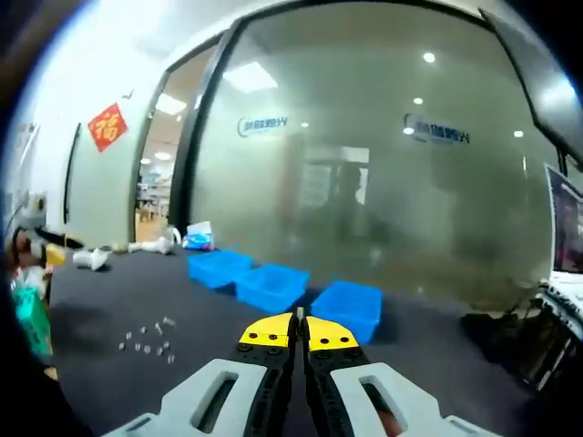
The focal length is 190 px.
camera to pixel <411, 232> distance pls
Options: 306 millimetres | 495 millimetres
495 millimetres
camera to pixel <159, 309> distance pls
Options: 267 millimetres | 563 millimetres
267 millimetres
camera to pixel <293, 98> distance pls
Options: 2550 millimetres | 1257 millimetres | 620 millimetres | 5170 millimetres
620 millimetres
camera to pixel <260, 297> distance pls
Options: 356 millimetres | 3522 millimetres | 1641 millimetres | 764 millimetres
356 millimetres
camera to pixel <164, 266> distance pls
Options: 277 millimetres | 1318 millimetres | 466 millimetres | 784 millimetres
466 millimetres
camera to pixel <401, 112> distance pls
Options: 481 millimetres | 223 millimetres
481 millimetres
